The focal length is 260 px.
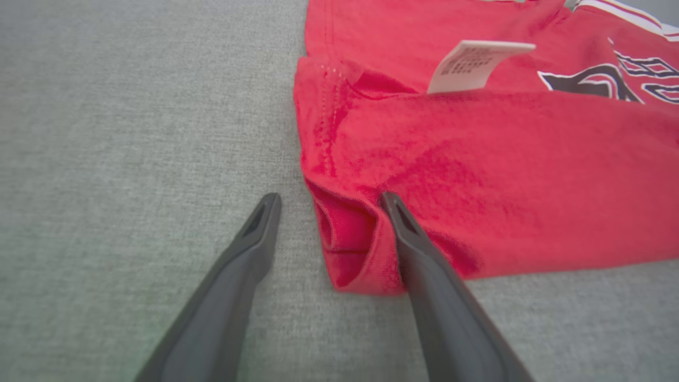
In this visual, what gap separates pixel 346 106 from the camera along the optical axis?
119 mm

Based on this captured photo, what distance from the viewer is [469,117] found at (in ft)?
0.383

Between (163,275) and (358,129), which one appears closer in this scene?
(163,275)

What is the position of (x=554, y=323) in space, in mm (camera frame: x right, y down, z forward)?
(74, 48, 85)

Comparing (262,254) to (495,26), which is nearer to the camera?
(262,254)

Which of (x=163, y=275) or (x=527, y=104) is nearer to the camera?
(x=163, y=275)

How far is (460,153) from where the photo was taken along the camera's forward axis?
109mm

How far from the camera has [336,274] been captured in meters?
0.086

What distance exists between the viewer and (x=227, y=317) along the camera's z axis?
6.2 cm

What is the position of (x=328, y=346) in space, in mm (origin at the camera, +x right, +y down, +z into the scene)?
(-3, 49, 78)

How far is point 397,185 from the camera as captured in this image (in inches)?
4.06

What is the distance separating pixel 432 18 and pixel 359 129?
0.134 metres

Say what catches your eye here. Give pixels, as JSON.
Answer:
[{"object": "white care label", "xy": [472, 66]}]

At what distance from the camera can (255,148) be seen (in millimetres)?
110

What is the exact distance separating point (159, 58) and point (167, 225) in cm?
10.0

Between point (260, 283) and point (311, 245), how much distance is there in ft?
0.068

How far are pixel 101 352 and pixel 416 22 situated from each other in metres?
0.234

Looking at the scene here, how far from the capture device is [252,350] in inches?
3.00
